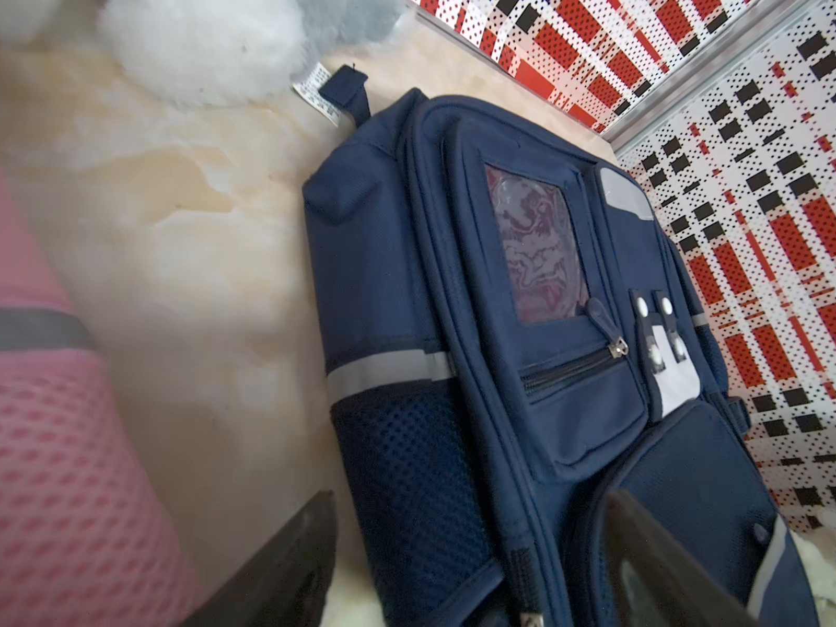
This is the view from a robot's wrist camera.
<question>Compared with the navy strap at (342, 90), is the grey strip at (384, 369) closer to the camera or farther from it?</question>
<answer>closer</answer>
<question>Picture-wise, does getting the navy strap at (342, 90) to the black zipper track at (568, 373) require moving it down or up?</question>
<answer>down</answer>
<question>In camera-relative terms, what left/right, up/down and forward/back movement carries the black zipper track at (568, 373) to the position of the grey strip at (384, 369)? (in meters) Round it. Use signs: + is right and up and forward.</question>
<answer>-0.08, +0.01, -0.05</answer>
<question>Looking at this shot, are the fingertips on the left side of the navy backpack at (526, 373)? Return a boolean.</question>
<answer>true</answer>
